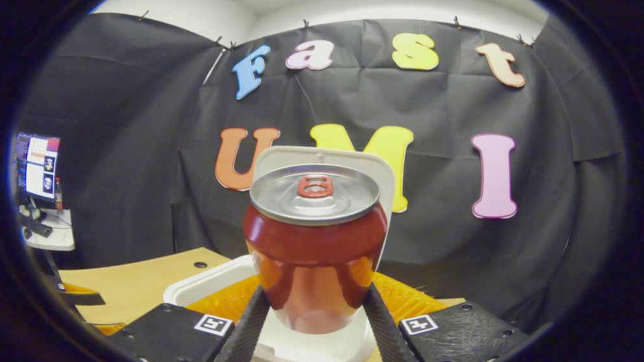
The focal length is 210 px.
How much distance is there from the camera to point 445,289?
1.657ft

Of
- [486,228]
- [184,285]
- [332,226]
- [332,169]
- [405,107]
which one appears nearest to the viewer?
[332,226]

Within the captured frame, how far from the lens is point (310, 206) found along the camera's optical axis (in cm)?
8.2

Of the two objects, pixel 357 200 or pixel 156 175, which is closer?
pixel 357 200

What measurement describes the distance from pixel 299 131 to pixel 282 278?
71.5 centimetres

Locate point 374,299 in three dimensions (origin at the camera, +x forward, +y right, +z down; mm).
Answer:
(99, 31, 79)

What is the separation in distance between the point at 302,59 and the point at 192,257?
3.684ft

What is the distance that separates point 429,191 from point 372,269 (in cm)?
55.5

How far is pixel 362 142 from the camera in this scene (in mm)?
653

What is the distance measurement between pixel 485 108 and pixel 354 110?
486mm

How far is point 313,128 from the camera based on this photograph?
2.351ft

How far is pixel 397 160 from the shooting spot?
1.990 ft

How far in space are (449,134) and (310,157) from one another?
21.05 inches

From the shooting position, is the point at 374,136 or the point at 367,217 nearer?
the point at 367,217

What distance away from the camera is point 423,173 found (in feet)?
1.879

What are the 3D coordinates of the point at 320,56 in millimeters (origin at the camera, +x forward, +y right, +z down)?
(767, -6, -636)

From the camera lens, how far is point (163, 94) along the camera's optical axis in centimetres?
74.0

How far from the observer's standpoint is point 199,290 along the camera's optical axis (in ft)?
0.587

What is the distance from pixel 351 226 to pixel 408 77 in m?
0.775

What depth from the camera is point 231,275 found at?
0.236 meters

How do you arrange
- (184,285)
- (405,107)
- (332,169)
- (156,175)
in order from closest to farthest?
1. (332,169)
2. (184,285)
3. (405,107)
4. (156,175)

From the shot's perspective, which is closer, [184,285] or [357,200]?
[357,200]

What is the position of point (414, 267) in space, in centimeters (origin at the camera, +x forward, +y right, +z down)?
(54.5, 29.3, 30.8)
